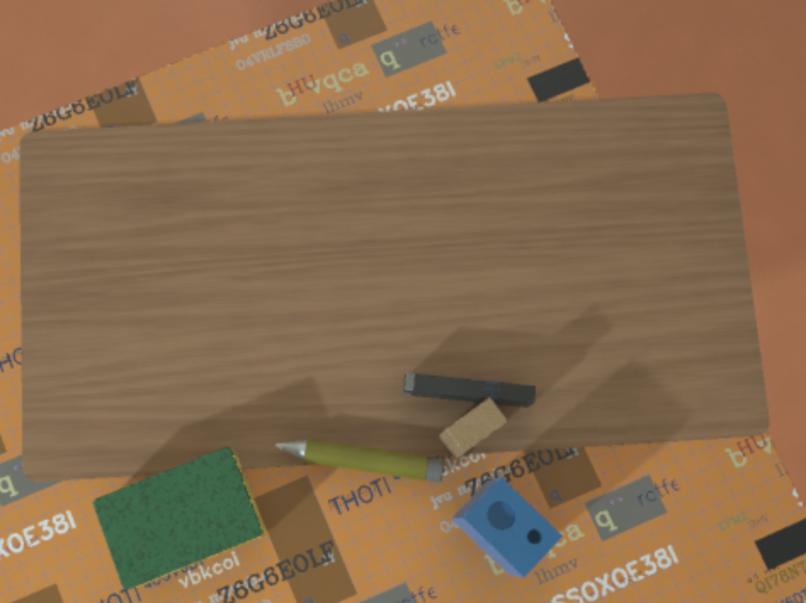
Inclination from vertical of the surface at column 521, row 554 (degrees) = 90 deg
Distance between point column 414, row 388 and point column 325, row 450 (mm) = 83 millimeters
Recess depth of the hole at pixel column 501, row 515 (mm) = 6 millimeters
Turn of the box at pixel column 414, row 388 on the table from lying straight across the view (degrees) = 5 deg
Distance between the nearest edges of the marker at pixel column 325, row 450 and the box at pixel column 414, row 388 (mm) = 46 millimeters
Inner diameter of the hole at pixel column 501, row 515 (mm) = 21 millimeters
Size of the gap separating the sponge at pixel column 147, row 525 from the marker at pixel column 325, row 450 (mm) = 31 millimeters
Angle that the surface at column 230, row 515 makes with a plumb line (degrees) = 90 deg
